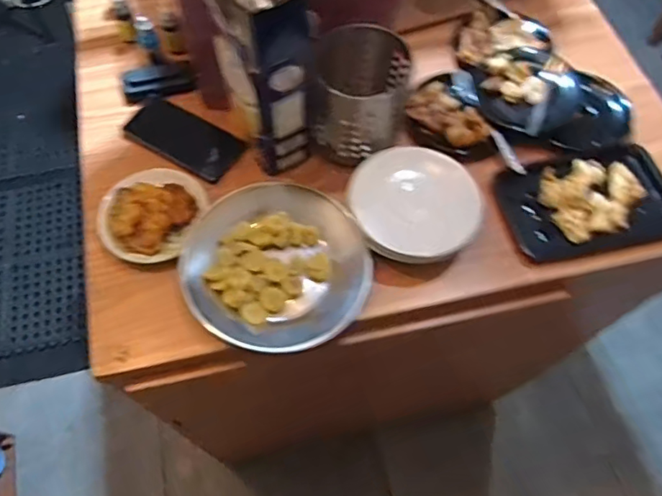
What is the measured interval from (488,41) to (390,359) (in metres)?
0.957

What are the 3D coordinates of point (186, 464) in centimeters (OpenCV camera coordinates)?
(-39.8, 59.3, 143.7)

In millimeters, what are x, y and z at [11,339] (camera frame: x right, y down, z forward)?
(-1027, 295, 1638)

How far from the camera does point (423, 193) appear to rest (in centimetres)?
61.4

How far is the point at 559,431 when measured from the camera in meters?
1.553

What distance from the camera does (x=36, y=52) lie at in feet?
7.651

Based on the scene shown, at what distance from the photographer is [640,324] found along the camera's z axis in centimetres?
171.4

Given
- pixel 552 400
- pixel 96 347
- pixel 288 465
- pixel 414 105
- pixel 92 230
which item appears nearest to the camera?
pixel 96 347

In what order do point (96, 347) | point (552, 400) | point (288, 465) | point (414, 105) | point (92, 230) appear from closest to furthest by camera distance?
point (96, 347), point (92, 230), point (414, 105), point (288, 465), point (552, 400)

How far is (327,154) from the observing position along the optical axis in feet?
2.289

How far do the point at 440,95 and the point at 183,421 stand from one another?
1.023m

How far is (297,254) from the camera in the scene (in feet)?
2.103

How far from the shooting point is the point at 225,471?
1455 mm

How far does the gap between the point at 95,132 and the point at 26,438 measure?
1199 millimetres

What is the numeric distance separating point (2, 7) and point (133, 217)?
2300 millimetres

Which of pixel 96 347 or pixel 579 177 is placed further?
pixel 579 177

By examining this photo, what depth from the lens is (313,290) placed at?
25.06 inches

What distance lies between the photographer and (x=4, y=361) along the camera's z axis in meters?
1.622

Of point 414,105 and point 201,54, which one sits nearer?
point 201,54

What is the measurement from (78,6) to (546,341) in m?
1.441

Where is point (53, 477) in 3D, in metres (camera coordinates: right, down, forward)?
(-0.781, 0.648, 1.446)

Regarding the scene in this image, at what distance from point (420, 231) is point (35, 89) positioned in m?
2.380
